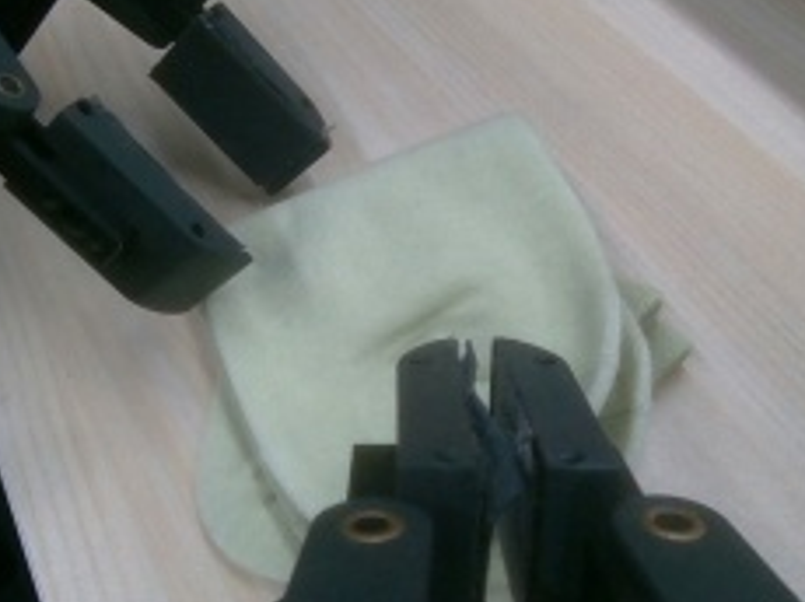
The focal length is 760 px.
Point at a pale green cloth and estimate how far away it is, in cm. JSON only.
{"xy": [439, 250], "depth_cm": 16.2}
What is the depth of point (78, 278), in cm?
18.9
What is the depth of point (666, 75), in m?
0.202
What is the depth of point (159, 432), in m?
0.165
